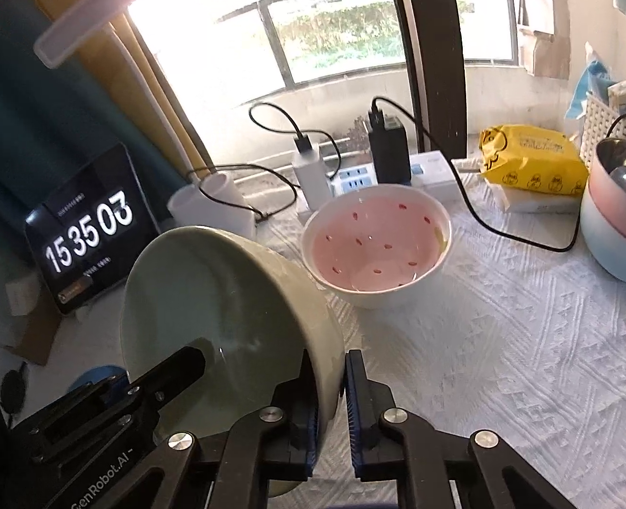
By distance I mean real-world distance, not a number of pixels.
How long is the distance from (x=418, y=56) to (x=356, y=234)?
28.0 centimetres

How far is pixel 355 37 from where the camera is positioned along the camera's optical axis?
4.577ft

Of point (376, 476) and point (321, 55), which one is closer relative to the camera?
point (376, 476)

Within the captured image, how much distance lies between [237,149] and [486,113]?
1517mm

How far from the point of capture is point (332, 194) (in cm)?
30.8

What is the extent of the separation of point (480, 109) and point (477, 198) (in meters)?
1.586

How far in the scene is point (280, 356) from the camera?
14.0 cm

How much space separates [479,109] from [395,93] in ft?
1.691

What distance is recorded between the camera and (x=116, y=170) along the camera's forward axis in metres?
0.325

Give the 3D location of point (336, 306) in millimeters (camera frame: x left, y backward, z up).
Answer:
(-20, -256, -46)

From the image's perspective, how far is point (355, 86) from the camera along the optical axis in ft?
5.012

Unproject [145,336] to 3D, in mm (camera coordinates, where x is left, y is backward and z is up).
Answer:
(92, -138, -42)

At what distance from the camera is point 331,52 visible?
4.840ft

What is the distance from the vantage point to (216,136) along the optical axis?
1708 mm

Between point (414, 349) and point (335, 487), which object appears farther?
point (414, 349)

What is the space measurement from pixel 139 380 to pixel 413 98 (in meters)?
0.493

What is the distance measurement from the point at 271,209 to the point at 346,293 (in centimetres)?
21.0

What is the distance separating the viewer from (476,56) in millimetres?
1366

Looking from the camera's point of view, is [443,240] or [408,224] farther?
[408,224]

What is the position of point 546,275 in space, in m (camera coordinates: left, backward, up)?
(-0.207, -0.205, -0.015)

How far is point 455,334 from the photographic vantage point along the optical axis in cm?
20.4

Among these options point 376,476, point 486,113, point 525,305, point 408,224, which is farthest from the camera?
point 486,113

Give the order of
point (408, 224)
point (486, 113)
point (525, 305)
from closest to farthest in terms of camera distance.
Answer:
1. point (525, 305)
2. point (408, 224)
3. point (486, 113)
